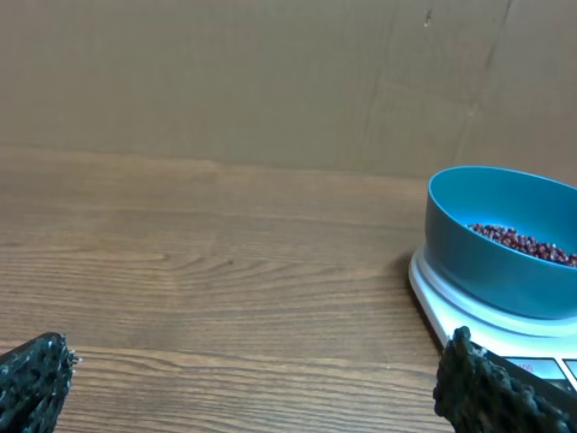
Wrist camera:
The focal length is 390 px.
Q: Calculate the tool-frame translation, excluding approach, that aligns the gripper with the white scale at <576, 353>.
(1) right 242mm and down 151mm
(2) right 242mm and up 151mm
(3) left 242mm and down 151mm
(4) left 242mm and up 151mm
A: 1
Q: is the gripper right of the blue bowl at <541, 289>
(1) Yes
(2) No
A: 2
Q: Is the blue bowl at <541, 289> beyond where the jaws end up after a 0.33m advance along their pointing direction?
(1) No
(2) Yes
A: 1
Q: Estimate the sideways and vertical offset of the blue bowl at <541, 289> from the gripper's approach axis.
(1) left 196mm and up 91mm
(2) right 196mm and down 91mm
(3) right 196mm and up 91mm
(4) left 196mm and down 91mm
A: 2
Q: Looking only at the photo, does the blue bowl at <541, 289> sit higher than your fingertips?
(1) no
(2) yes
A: 2
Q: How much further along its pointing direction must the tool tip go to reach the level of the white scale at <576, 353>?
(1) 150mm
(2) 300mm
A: 1
